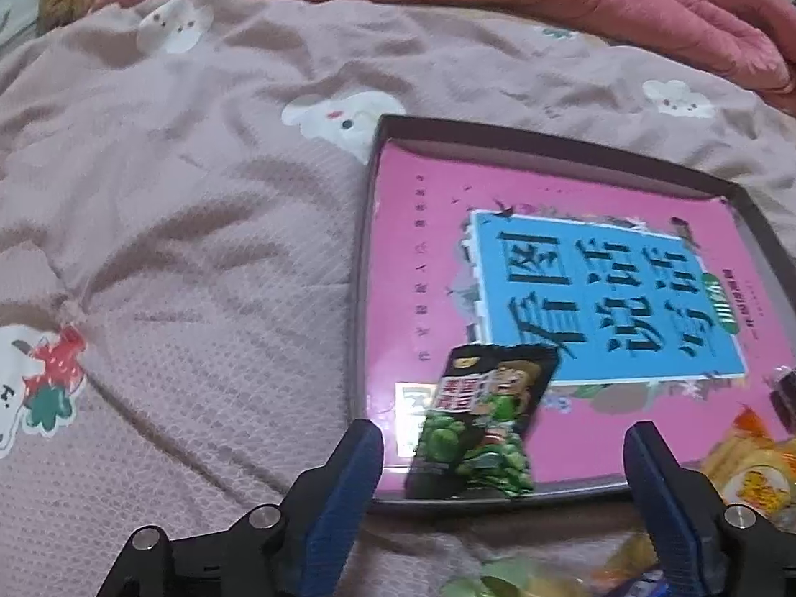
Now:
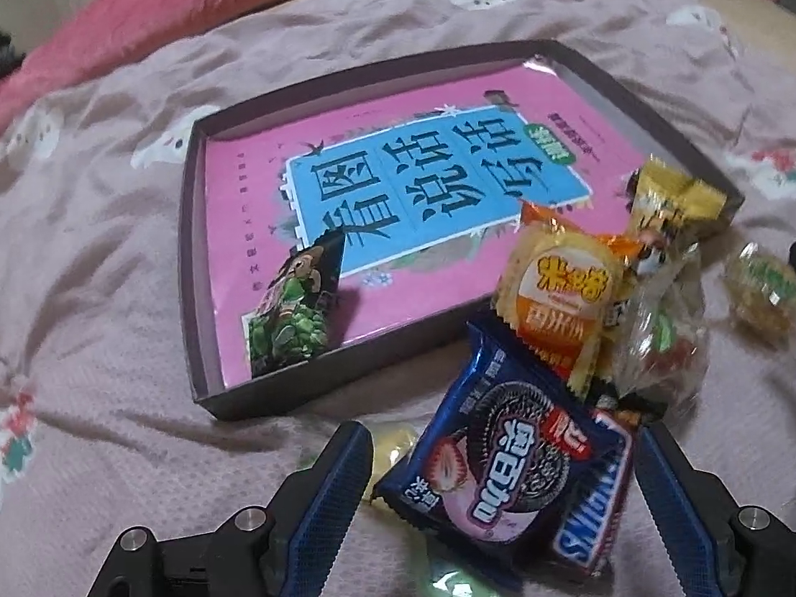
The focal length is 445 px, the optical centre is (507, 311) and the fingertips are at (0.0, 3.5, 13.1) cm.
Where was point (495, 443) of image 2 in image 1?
out of view
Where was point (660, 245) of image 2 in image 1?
out of view
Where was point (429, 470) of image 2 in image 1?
out of view
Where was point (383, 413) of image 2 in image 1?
[540, 550]
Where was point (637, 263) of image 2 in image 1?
out of view
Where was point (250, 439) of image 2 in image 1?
[397, 543]
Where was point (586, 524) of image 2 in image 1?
out of view
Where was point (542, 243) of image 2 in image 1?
[753, 457]
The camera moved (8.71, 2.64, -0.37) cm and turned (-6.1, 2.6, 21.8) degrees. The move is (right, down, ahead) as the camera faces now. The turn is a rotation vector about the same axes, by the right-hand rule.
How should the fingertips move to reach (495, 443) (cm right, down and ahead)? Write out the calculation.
Match in image 1: out of view, so can't triangulate
Estimated depth ≈ 13.0 cm
Right of the camera ≈ -0.4 cm
Down from the camera ≈ 4.0 cm
Offset = (right, down, depth) - fingertips = (-0.4, 4.0, 13.0) - (0.0, 3.5, 13.1) = (-0.4, 0.5, -0.1) cm
Between the fingers? yes
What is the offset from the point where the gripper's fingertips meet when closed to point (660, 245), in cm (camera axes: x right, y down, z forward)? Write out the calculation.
Match in image 1: out of view, so can't triangulate
Estimated depth ≈ 17.3 cm
Right of the camera ≈ 6.3 cm
Down from the camera ≈ -2.7 cm
Offset = (right, down, depth) - fingertips = (6.3, -2.7, 17.3) - (0.0, 3.5, 13.1) = (6.3, -6.2, 4.2) cm
Between the fingers? no
